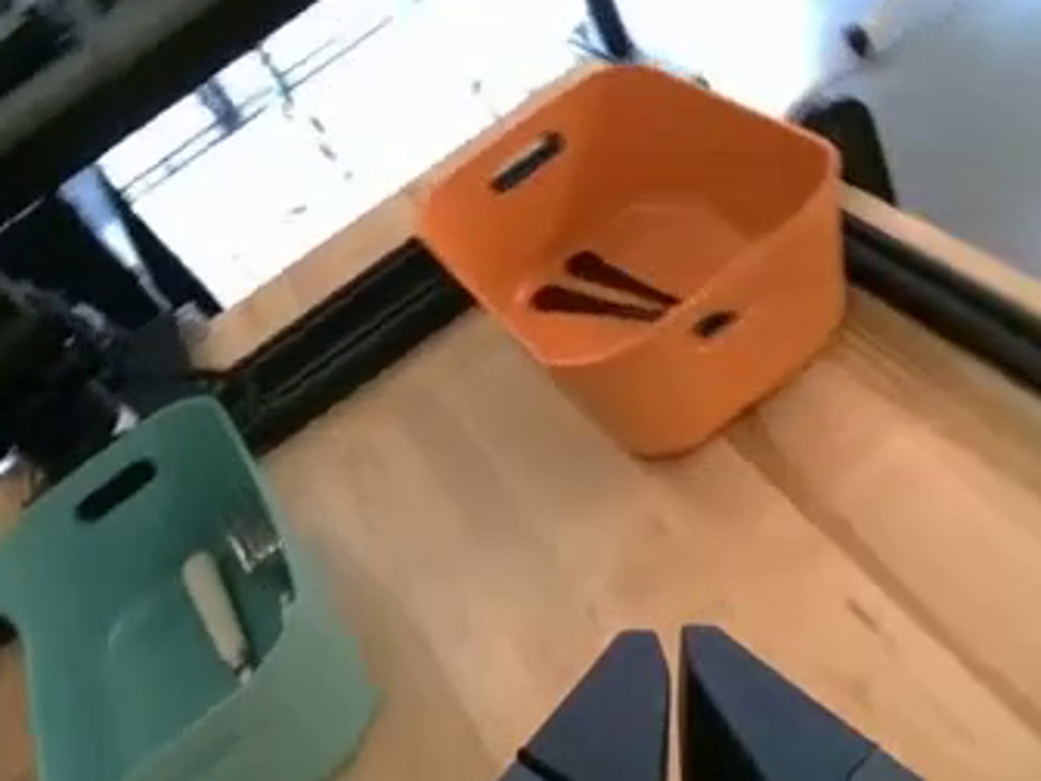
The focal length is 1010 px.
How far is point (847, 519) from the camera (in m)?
0.386
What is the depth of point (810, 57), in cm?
221.3
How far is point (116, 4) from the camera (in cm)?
77.3
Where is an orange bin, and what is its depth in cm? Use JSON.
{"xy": [627, 224], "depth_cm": 55.5}
